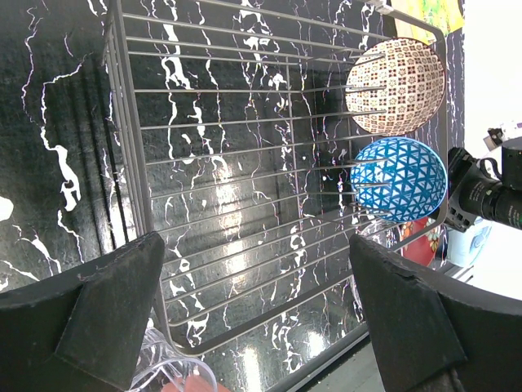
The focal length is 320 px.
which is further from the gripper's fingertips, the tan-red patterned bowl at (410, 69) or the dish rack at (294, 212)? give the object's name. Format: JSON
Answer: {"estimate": "tan-red patterned bowl"}
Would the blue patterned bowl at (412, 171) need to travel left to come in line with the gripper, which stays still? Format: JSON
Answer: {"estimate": true}
